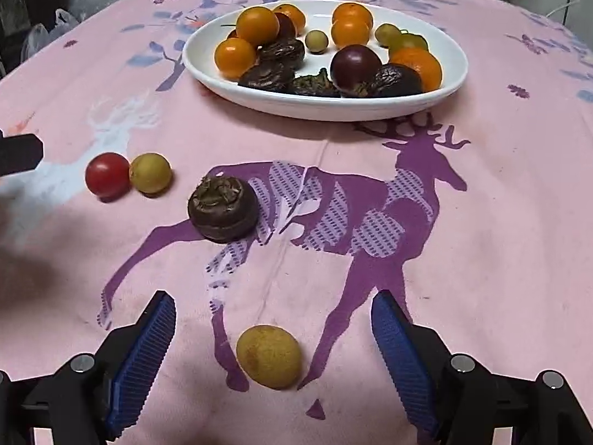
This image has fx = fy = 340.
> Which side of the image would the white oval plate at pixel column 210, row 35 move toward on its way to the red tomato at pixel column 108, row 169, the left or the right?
Left.
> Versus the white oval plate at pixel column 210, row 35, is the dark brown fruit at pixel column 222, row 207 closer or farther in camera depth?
Closer.
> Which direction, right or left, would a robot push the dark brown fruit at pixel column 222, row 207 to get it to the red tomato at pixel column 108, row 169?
Left.
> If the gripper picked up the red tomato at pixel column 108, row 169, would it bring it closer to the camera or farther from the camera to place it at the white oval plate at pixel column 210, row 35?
Farther.
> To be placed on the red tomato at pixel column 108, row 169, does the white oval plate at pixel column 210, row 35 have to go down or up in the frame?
Down.
